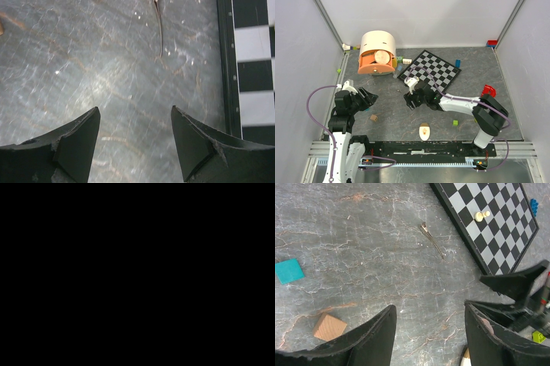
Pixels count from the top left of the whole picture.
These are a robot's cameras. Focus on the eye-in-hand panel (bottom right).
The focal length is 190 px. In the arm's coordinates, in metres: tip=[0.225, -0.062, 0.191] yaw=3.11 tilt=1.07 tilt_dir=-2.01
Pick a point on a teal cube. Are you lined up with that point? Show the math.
Teal cube: pixel (288, 271)
Where the gripper would land if lowered vertically: (361, 301)
Offset right in the image ≈ -0.093 m
Offset up in the image ≈ 0.039 m
Image right, in the arm's axes = (cos(yaw), sin(yaw)) = (cos(3.11), sin(3.11)) = (-1.000, 0.032)
Image up, in the arm's axes = (-sin(yaw), cos(yaw)) = (-0.032, -1.000)
Move = offset right × image right + offset up × image up = -0.093 × (-1.000, 0.032) + 0.039 × (-0.032, -1.000) = (0.092, -0.042) m
Target = tip + move = (0.225, -0.062) + (0.092, -0.042) = (0.317, -0.104) m
Distance to move = √(0.092² + (-0.042)²) = 0.101 m
Lined up (within 0.02 m)? 0.101 ≥ 0.02, so no
